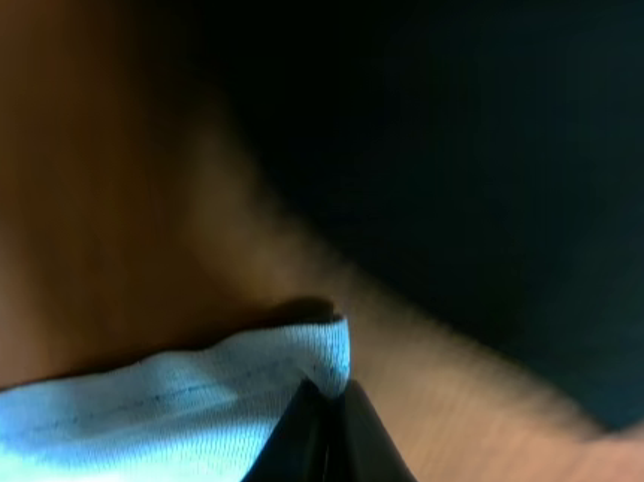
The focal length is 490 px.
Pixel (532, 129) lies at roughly 7.6cm from the camera.
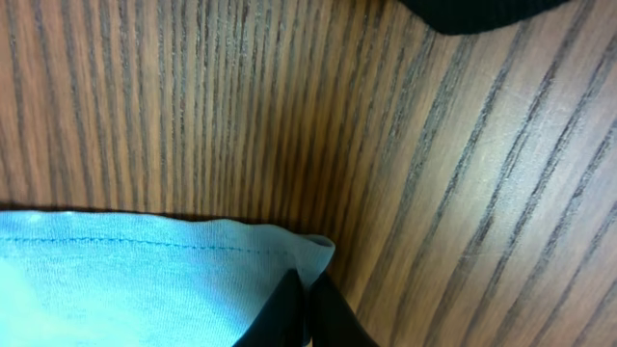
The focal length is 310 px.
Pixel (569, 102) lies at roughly 6.9cm from the camera.
